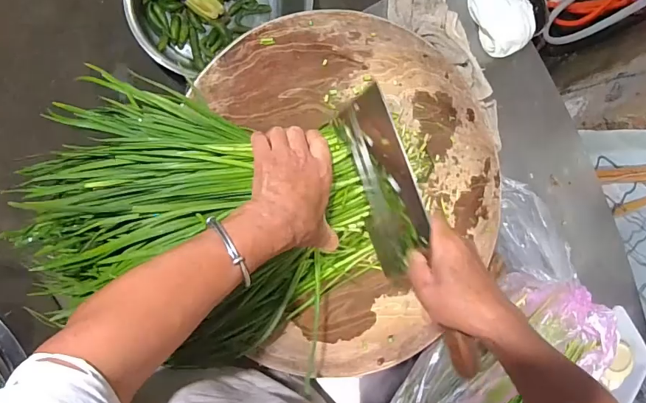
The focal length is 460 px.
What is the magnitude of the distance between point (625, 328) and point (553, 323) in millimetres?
326

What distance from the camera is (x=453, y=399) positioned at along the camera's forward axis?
576 mm

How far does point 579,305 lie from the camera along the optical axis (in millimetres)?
579

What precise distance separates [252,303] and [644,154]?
2.856 feet

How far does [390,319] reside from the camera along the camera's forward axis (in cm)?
58.9

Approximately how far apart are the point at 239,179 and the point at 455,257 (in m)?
0.223

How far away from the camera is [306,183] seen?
1.428ft

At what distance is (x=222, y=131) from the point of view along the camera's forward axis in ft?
1.595

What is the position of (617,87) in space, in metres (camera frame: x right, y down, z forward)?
(0.733, -0.262, 0.934)

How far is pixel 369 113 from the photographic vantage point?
1.530ft

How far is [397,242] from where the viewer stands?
1.554ft

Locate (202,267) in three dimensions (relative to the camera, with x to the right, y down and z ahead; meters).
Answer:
(-0.090, 0.051, 0.332)

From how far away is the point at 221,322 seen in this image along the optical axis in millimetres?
484

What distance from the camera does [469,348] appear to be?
408 millimetres

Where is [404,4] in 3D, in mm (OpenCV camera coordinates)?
(131, -312, 672)
